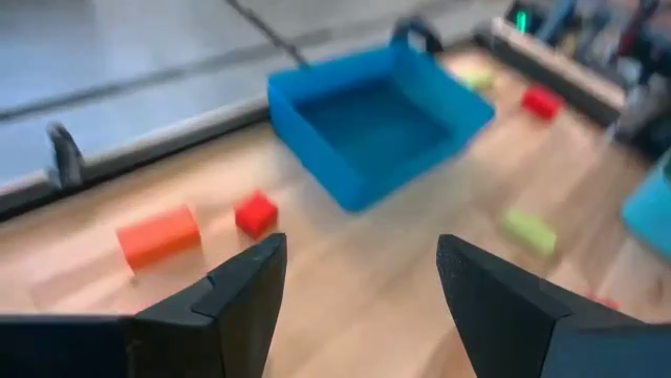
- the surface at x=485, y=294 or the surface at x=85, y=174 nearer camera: the surface at x=485, y=294
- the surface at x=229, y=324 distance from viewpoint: 62 millimeters
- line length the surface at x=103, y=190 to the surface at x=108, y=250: 70 millimeters
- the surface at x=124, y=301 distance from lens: 277 millimeters
